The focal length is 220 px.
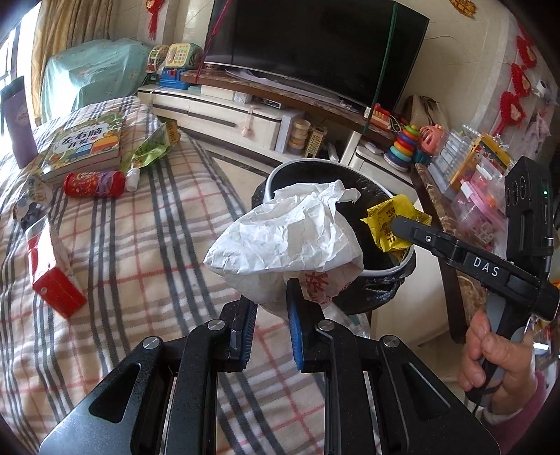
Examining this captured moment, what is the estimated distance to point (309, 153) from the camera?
1.120 metres

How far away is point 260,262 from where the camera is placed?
8.0cm

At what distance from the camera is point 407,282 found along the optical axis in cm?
59.2

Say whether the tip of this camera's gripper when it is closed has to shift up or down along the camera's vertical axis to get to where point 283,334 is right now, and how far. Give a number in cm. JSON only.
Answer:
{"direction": "down", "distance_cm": 4.7}

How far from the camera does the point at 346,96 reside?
37.16 inches

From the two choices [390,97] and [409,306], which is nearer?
[409,306]

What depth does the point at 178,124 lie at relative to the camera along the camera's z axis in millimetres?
1223

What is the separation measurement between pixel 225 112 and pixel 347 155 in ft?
2.315

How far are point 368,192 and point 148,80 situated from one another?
5.767 feet

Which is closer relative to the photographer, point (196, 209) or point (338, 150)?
point (196, 209)

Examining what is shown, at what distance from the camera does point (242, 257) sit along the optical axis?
83mm

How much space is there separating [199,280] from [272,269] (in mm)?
116

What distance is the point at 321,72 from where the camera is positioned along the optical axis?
2.981 feet

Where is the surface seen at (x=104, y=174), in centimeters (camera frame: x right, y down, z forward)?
(-19.4, -6.5, 19.4)

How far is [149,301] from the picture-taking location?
0.148 m

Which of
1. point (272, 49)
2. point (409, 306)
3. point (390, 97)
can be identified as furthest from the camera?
point (272, 49)

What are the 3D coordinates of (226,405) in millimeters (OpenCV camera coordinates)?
(-30, 123, 112)

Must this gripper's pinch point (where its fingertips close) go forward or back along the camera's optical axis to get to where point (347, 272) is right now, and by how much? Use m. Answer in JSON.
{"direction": "back", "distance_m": 0.031}

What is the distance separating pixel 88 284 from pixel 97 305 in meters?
0.024

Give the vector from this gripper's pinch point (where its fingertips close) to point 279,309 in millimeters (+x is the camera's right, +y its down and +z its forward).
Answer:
(6, 7, -21)

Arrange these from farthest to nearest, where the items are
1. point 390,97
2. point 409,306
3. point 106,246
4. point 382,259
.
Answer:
point 390,97 → point 409,306 → point 382,259 → point 106,246

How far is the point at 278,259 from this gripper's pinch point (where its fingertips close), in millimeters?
57

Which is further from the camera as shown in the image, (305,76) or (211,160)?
(305,76)

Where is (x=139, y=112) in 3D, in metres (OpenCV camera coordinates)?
(-0.288, -0.261, 0.361)

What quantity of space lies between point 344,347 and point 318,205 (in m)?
0.059

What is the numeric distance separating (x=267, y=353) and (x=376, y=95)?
42.60 inches

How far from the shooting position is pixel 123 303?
0.139m
